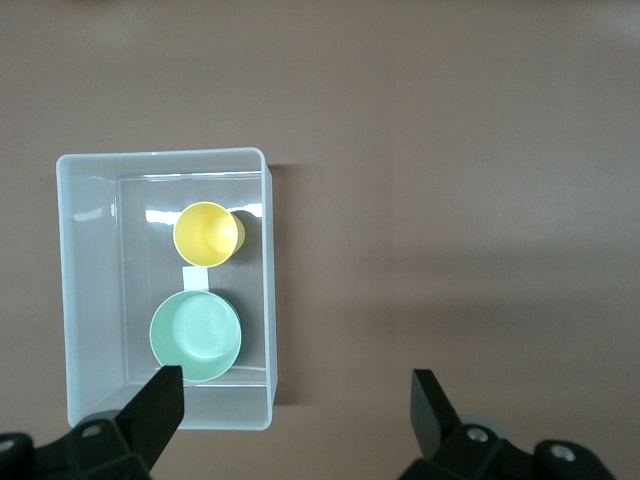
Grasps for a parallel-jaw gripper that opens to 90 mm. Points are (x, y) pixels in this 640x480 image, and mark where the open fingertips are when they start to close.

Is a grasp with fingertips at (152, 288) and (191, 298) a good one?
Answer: No

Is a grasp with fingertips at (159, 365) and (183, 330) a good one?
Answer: No

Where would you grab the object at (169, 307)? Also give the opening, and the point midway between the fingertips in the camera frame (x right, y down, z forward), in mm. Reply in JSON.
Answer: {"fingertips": [[148, 306], [187, 315]], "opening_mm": 56, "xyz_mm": [-212, 91, 527]}

